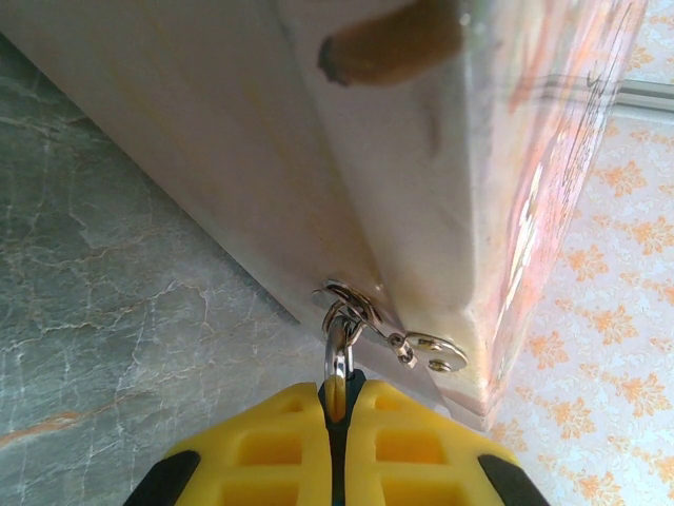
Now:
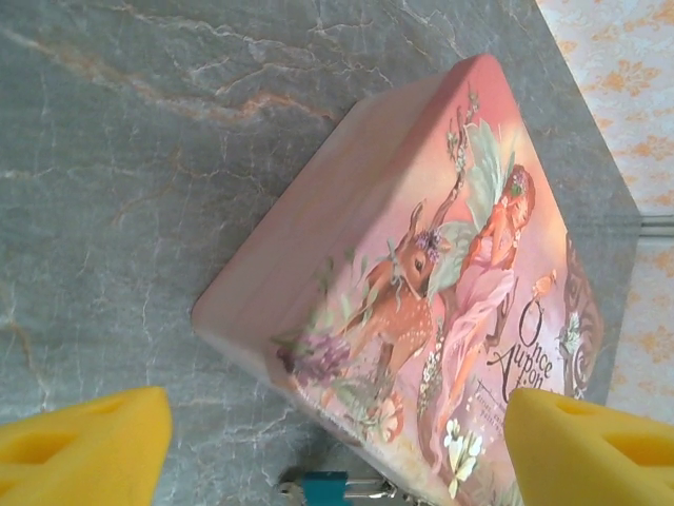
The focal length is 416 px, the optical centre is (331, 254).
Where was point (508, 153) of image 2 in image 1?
out of view
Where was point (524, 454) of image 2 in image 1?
on the gripper
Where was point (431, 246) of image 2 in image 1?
out of view
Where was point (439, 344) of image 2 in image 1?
out of view
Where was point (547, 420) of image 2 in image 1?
on the gripper
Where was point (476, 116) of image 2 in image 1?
out of view
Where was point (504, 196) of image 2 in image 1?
out of view
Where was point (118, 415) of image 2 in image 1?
on the gripper
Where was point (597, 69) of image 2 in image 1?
out of view
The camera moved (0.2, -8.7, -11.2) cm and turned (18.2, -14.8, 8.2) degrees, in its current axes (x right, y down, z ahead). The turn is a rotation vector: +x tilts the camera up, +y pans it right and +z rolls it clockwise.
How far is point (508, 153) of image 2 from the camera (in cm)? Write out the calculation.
Same point in image 1: out of view, so can't triangulate
Estimated depth ≈ 20.5 cm
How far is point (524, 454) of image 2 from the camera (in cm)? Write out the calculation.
Same point in image 1: it moves with the camera, so can't triangulate
Estimated depth ≈ 8.5 cm
